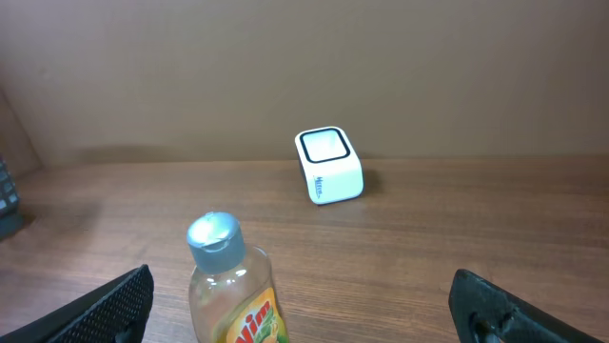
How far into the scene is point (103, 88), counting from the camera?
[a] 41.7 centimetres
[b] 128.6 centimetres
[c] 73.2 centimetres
c
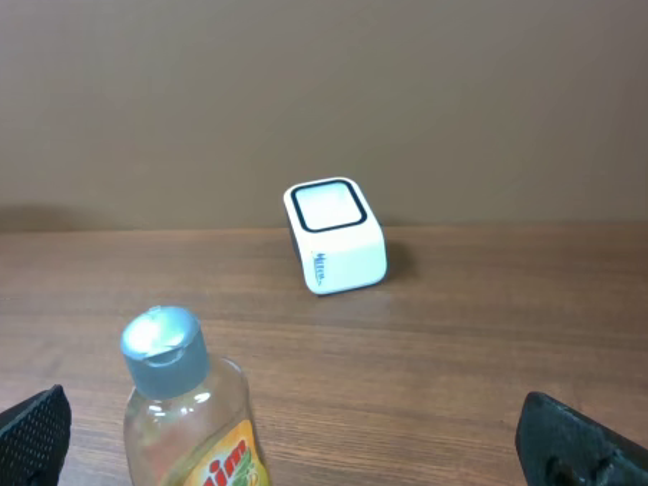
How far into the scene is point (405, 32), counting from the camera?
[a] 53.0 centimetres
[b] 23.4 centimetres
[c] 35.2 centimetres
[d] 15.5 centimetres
a
